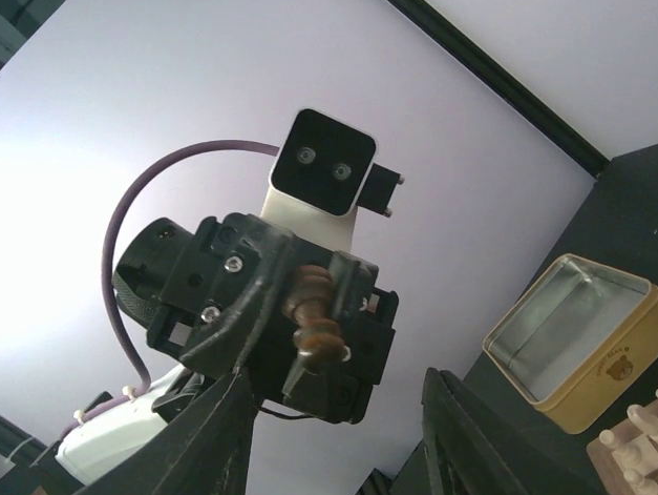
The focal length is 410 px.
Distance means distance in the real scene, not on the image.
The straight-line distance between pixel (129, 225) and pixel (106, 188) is 8.0 cm.
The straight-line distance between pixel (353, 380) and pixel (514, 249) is 71.6 cm.
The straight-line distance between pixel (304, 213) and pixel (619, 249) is 57.2 cm.
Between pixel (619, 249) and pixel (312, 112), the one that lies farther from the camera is pixel (619, 249).
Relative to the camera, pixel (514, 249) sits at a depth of 79.5 cm.
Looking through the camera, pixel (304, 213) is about 20.1 cm away.
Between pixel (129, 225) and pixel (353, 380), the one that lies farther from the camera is pixel (129, 225).
